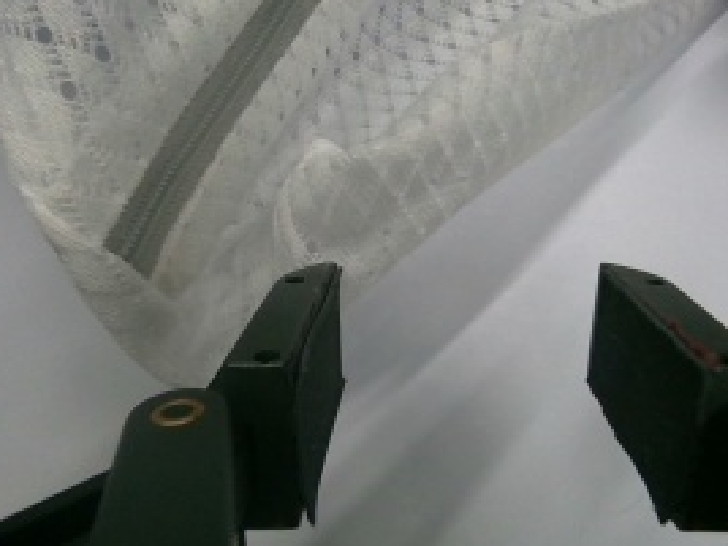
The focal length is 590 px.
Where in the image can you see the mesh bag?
(378,107)

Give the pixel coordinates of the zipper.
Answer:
(202,134)

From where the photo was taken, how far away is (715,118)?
159 millimetres

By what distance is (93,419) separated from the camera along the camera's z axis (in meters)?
0.126

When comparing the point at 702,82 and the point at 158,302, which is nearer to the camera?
the point at 158,302

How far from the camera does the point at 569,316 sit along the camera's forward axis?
136 mm

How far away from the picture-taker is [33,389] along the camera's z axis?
0.128 metres

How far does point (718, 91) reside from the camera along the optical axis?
0.163 meters

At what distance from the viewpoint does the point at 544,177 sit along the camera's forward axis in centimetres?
15.0

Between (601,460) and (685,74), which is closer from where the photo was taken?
(601,460)

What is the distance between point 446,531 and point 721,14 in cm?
17.1

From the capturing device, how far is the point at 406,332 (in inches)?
5.29

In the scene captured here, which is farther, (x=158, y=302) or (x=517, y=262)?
(x=517, y=262)

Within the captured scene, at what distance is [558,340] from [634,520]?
0.135 ft

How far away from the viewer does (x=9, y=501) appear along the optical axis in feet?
0.394

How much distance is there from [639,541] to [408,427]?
0.177 ft

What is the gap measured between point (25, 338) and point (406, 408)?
0.274 feet

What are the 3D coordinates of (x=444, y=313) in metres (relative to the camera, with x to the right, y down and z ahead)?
(0.019, 0.010, 0.136)

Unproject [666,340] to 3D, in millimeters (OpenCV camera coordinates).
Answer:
(35, 8, 66)
